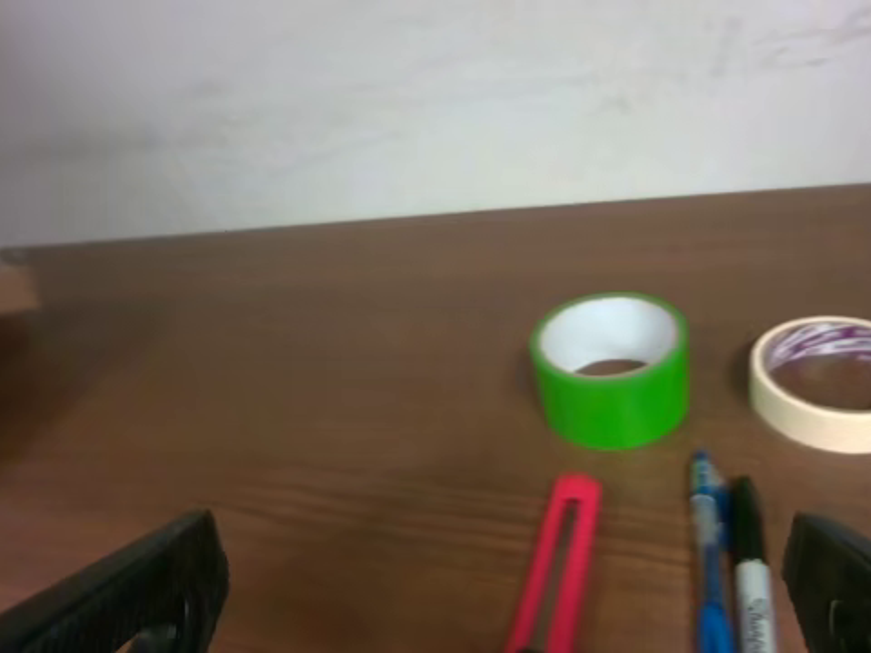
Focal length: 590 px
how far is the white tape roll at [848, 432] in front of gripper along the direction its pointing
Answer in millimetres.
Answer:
177 mm or so.
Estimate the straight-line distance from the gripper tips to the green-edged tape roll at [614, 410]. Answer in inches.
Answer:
roughly 9.2 in
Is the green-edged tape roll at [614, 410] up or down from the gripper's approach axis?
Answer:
You'd move down.
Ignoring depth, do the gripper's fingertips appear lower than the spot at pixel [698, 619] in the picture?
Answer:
No.
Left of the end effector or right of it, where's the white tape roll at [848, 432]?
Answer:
Right, I think.
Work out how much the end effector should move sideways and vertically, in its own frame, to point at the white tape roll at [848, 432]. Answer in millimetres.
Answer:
It's 171 mm right and 102 mm down in the gripper's frame.
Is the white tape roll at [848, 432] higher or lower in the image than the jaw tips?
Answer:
In the image, the white tape roll at [848, 432] appears higher than the jaw tips.
